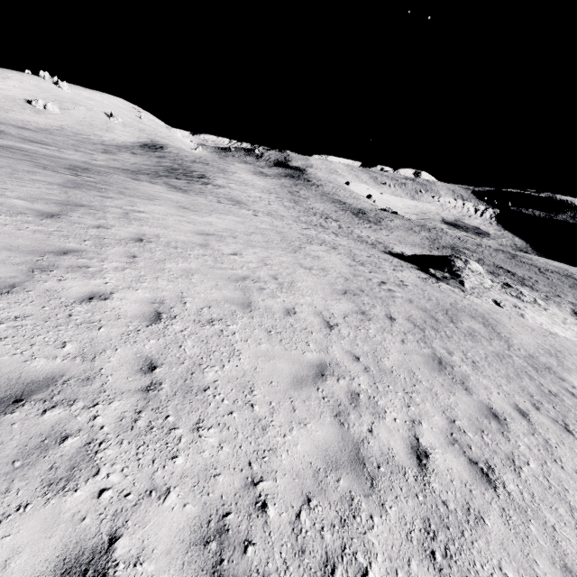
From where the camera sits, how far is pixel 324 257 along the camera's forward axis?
15.8 metres

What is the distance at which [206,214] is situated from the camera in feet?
50.8

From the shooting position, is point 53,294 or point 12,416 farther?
point 53,294

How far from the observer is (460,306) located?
1582 cm

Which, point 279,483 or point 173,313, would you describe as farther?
point 173,313

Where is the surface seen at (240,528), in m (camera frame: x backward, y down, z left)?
(-2.65, 2.21, 0.44)

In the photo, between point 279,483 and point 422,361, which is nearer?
point 279,483

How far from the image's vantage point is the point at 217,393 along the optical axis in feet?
13.3

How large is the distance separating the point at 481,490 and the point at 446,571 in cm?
161

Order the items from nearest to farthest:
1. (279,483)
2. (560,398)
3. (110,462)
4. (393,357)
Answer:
1. (110,462)
2. (279,483)
3. (393,357)
4. (560,398)

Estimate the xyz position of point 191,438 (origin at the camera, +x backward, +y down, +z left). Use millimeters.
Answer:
(-3293, 1713, 1106)

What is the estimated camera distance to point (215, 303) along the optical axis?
6469 mm

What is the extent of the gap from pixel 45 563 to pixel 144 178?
94.2ft

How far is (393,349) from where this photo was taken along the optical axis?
7.52 metres

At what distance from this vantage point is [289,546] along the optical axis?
2.66 m

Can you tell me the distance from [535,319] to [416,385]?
68.6 ft

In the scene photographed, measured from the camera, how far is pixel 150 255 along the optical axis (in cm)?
760

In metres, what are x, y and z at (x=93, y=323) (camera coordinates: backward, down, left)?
(-4.48, 0.54, 3.03)

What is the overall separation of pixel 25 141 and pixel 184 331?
1901 inches

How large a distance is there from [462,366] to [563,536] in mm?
4460

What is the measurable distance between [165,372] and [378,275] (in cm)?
1419

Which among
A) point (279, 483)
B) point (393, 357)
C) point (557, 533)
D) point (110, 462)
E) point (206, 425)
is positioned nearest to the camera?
point (110, 462)

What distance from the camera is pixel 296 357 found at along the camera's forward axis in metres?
5.58
